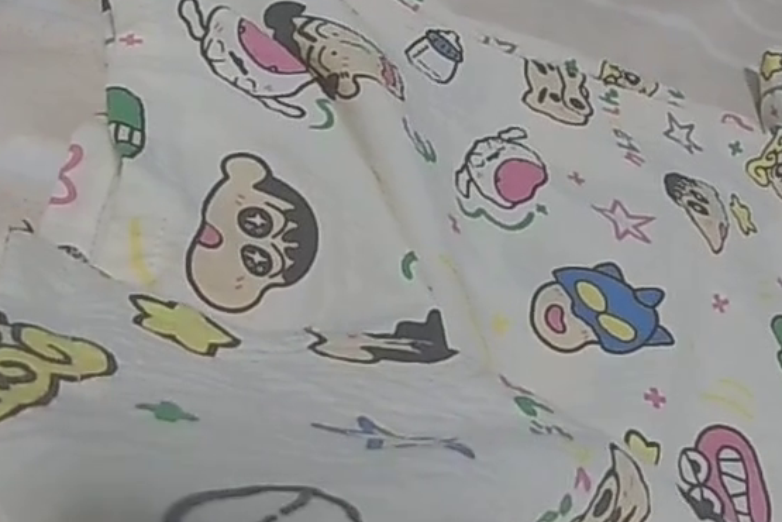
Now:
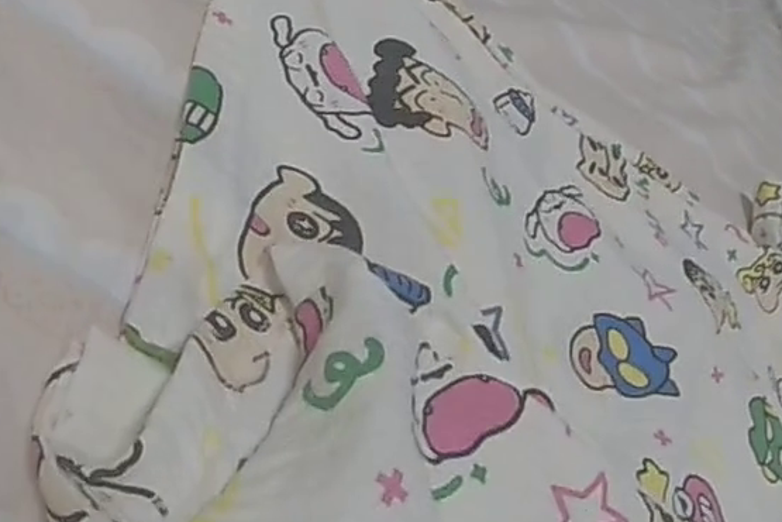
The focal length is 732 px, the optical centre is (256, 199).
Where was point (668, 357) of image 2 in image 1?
[654, 299]
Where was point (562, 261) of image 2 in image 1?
[504, 220]
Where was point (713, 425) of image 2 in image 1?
[725, 363]
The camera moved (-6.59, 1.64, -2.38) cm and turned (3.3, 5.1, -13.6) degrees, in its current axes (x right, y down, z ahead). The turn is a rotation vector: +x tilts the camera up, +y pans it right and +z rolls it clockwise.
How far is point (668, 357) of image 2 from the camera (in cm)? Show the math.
Same point in image 1: (654, 299)
Lens distortion: too large to triangulate
Depth ~ 28.5 cm
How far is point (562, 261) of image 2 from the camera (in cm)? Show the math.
Same point in image 1: (504, 220)
Lens distortion: too large to triangulate
Depth ~ 29.5 cm
